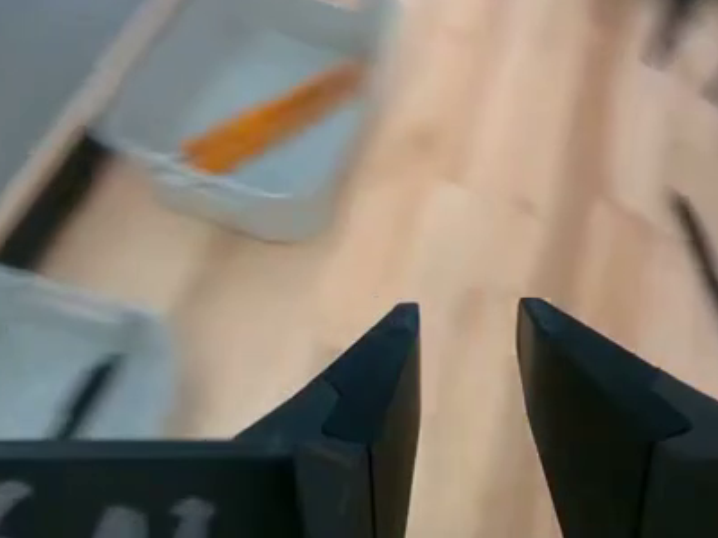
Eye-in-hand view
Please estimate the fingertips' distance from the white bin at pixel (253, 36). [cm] 43.8 cm
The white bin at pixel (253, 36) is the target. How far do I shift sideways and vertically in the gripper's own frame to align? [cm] left: 14.5 cm, up: 3.8 cm
